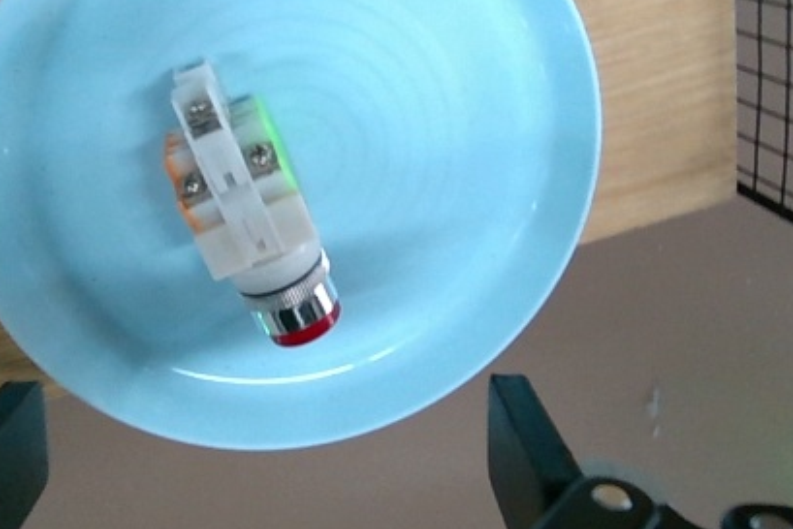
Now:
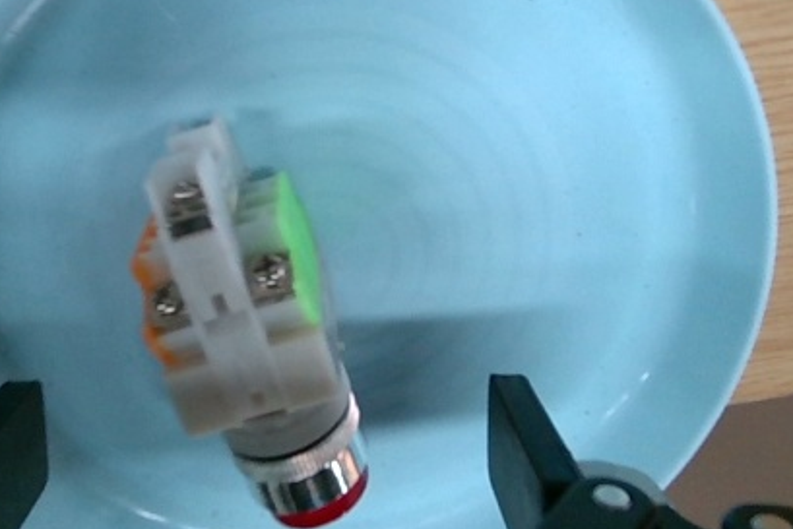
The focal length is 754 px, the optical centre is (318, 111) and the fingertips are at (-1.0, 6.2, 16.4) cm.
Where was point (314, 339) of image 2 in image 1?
[296, 199]
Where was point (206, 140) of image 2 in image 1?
[204, 74]
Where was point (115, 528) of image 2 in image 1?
[157, 383]
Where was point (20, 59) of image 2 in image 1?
[58, 32]
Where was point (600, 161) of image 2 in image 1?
[479, 68]
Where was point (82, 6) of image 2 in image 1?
out of view
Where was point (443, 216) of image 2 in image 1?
[373, 118]
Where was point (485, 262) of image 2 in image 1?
[407, 149]
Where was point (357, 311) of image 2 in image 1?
[318, 194]
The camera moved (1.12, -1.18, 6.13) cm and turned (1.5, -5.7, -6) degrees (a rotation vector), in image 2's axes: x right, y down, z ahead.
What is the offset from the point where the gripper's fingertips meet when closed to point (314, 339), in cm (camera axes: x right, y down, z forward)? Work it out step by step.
Same point in image 1: (296, 199)
Lens distortion: small
Corrected for the turn = (296, 199) rotated by (-1.5, 5.7, 6) degrees = (361, 220)
Shift in y = 220 - 339 = -119 px
Pixels from centre = 220 - 111 = 109 px
Depth = (focal length * move down - pixels from centre * move ahead) / shift = (754 * (-1.18) - 109 * 6.13) / (-119) = (-889.72 - 668.17) / (-119) = -1557.89 / (-119) = 13.1 cm
Right of the camera = (x - centre x) * depth / focal length = (314 - 318) * 13.1 / 754 = -0.1 cm
Down from the camera = (y - centre y) * depth / focal length = (339 - 111) * 13.1 / 754 = 4.0 cm
Offset = (right, down, depth) - fingertips = (-0.1, 4.0, 13.1) - (-1.0, 6.2, 16.4) = (0.9, -2.2, -3.3) cm
If I closed now, would that point be between the fingertips? no
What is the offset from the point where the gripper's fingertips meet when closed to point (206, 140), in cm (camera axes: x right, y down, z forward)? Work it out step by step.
Same point in image 1: (204, 74)
Lens distortion: small
Corrected for the turn = (204, 74) rotated by (-1.5, 5.7, 6) degrees = (283, 86)
Shift in x = 283 - 206 = 77 px
Pixels from centre = 283 - 318 = -35 px
Depth = (focal length * move right - pixels from centre * move ahead) / shift = (754 * 1.12 - (-35) * 6.13) / 77 = (844.48 - (-214.55)) / 77 = 1059.03 / 77 = 13.8 cm
Right of the camera = (x - centre x) * depth / focal length = (206 - 318) * 13.8 / 754 = -2.0 cm
Down from the camera = (y - centre y) * depth / focal length = (140 - 111) * 13.8 / 754 = 0.5 cm
Offset = (right, down, depth) - fingertips = (-2.0, 0.5, 13.8) - (-1.0, 6.2, 16.4) = (-1.0, -5.7, -2.6) cm
If I closed now, would that point be between the fingertips? no
